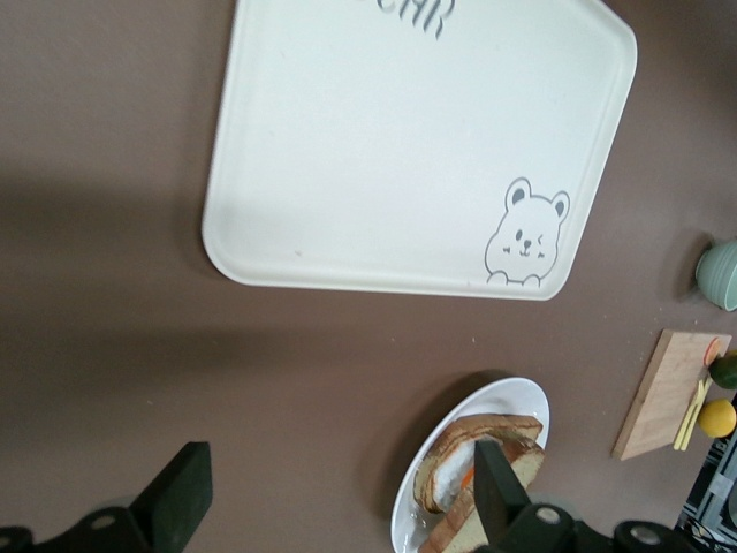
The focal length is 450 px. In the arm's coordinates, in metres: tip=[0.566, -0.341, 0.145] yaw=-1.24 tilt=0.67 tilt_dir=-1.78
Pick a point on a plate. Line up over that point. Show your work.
Plate: at (410, 146)
Going straight down, the gripper lands at: (222, 306)
Offset right in the picture ≈ 0.147 m
Offset up in the picture ≈ 0.083 m
Picture right, in the arm's axes = (cos(yaw), sin(yaw)) = (cos(-1.24), sin(-1.24)) = (0.325, -0.946)
Picture up, in the arm's axes = (-sin(yaw), cos(yaw)) = (0.946, 0.325)
Move = offset right * picture right + offset up * picture up = 0.147 * (0.325, -0.946) + 0.083 * (0.946, 0.325) = (0.126, -0.112) m
Goal = tip + move = (0.566, -0.341) + (0.126, -0.112) = (0.692, -0.453) m
Distance to move = sqrt(0.126^2 + (-0.112)^2) = 0.169 m
Lined up already (within 0.02 m)? 0.169 >= 0.02, so no
